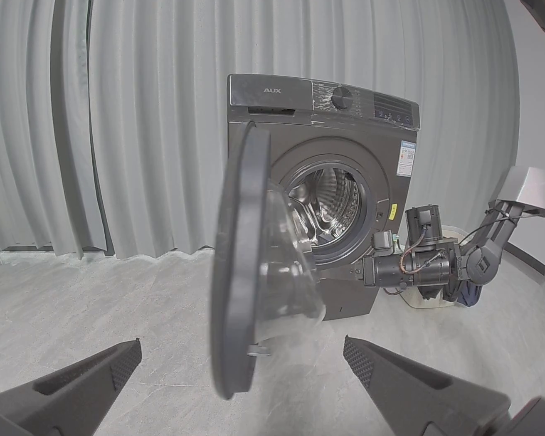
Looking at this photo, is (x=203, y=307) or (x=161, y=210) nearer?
(x=203, y=307)

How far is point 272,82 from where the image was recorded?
0.50 m

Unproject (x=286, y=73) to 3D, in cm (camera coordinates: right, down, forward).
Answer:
(9.0, -72.1, 98.2)

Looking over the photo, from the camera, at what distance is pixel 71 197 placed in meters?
0.88

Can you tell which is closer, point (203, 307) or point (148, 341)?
point (148, 341)

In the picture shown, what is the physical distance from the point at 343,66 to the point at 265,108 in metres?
0.85

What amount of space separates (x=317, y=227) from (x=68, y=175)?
1262mm

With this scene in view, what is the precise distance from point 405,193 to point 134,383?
1.07 metres

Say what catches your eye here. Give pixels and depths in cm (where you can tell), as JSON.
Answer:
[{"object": "door", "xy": [238, 265]}, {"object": "machine", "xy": [339, 165], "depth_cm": 60.7}]

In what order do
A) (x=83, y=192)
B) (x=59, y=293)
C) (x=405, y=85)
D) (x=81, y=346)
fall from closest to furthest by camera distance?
(x=81, y=346)
(x=59, y=293)
(x=83, y=192)
(x=405, y=85)

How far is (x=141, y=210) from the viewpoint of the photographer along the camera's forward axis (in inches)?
41.01

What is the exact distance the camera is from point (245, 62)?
3.058 feet

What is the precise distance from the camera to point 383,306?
0.93 m

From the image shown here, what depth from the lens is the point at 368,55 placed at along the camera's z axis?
3.271 ft

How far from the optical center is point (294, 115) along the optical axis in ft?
1.75

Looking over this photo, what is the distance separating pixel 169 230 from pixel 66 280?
685mm

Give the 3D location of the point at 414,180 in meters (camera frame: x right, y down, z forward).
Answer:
(0.990, -0.270, 1.392)

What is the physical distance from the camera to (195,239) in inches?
46.94
